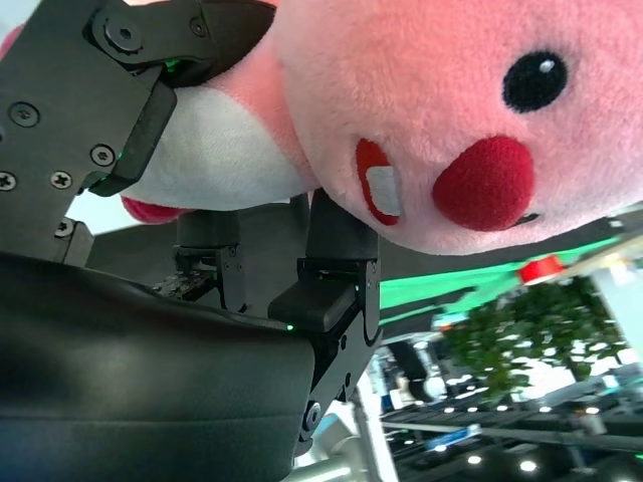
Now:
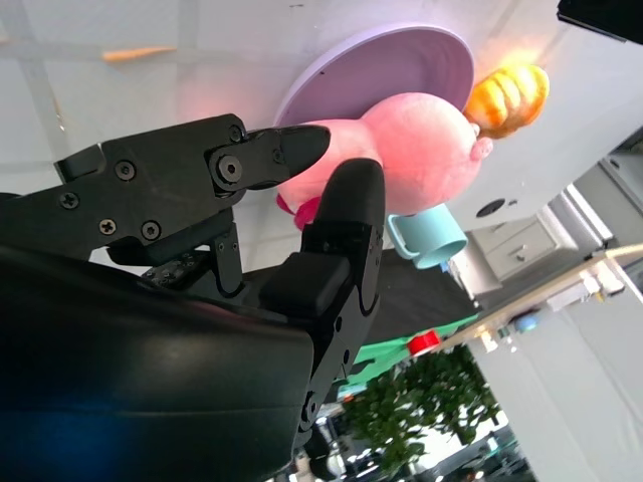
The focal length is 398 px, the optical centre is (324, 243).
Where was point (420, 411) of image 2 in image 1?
[528, 343]
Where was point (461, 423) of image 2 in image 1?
[575, 358]
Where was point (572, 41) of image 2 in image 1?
out of view
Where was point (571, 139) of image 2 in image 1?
out of view
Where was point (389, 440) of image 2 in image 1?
[490, 369]
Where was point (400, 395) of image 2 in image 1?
[505, 325]
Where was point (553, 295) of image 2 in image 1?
out of view
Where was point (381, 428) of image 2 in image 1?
[482, 357]
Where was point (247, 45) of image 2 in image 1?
out of view
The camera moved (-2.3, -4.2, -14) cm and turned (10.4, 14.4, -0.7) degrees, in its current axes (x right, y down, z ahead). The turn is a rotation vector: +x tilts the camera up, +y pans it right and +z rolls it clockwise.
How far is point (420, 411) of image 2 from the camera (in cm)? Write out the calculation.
In image 1: (528, 343)
Lens distortion: small
Without the rotation = (528, 343) rotated by (-10.4, -14.4, 0.7) degrees = (421, 413)
Shift in y = 413 - 411 = 2 px, too small to triangulate
Depth by eye: about 378.0 cm
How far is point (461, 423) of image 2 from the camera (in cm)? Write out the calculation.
In image 1: (575, 358)
Lens distortion: small
Without the rotation = (575, 358) rotated by (-10.4, -14.4, 0.7) degrees = (462, 425)
Shift in y = 425 - 423 = 2 px, too small to triangulate
Depth by eye: about 375.1 cm
